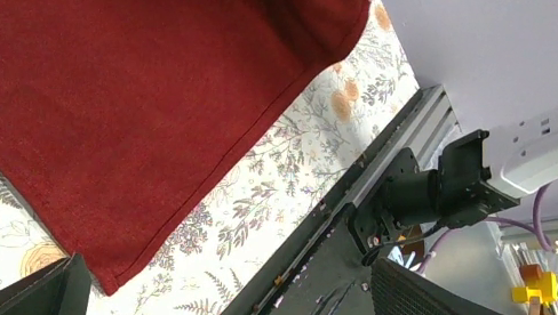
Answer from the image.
Q: Please tell me the depth of the spot at (390, 56) as seen from the camera. A rough figure will do. Spell it out.
A: seventy-five centimetres
Q: How far away does the spot at (197, 313) sit from the point where this was shot? A rough figure will do. Spell it out.
A: thirty-eight centimetres
Q: From the camera, how far is the spot at (317, 308)? A rough figure will do. Spell it out.
A: forty-nine centimetres
Q: does the camera sit more than 20 centimetres from the spot at (113, 91)
A: yes
Q: whats closer to the camera the spot at (505, 232) or the spot at (116, 188)
A: the spot at (116, 188)
